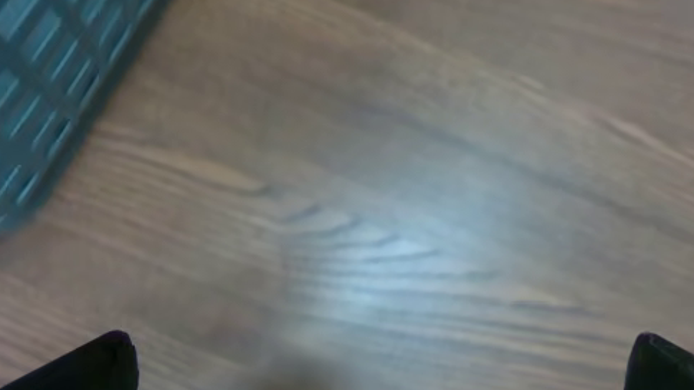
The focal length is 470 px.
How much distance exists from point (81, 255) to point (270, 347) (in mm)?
143

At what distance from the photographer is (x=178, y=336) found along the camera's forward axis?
32.1 cm

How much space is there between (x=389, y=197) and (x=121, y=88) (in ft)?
0.701

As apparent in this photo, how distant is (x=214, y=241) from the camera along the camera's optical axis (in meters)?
0.335

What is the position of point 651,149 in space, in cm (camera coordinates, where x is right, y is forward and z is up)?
(26.0, 37.8, 3.8)

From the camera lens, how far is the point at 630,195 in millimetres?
367

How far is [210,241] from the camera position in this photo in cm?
33.5

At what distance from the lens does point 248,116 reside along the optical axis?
0.356m

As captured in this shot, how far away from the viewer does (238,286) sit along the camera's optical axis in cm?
33.1

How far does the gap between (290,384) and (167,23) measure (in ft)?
0.930

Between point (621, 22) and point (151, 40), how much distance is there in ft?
1.312

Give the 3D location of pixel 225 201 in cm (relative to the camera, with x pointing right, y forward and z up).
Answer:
(-8.7, 34.2, -0.5)

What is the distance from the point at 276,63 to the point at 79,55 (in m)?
0.134

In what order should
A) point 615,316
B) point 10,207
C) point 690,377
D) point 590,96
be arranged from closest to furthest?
point 690,377
point 10,207
point 615,316
point 590,96

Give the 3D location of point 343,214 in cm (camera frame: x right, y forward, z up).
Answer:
(-0.2, 34.6, -1.4)

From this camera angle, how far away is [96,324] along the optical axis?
12.57 inches

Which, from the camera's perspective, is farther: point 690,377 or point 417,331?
point 417,331

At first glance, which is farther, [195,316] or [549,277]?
[549,277]

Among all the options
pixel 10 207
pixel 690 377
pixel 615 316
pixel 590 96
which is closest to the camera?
pixel 690 377

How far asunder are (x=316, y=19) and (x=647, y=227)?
1.044 ft

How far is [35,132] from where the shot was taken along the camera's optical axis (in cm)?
27.9

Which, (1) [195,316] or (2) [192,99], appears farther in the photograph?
(2) [192,99]

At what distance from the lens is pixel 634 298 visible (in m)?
0.350
